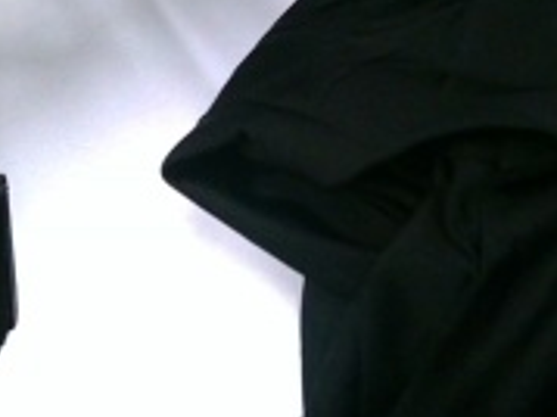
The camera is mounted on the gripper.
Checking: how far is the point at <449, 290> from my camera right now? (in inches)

About 7.0 inches.

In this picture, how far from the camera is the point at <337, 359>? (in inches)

About 7.1 inches.

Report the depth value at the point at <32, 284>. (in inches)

About 9.1 inches.

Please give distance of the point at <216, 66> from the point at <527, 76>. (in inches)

About 4.3 inches.

